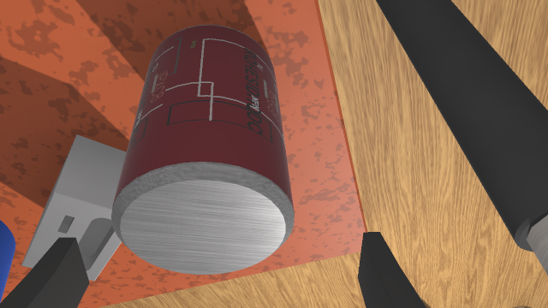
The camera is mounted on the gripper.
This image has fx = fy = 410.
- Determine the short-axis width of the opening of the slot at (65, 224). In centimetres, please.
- 0.5 centimetres
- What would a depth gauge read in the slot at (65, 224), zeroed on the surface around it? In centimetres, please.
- 0.7 centimetres
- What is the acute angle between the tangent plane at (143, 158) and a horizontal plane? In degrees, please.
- 90 degrees
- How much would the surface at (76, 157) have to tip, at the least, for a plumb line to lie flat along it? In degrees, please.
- 0 degrees
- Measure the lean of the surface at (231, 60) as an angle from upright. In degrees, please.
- 0 degrees
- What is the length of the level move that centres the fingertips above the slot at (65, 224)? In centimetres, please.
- 13.4 centimetres
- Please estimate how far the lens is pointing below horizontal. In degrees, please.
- 45 degrees
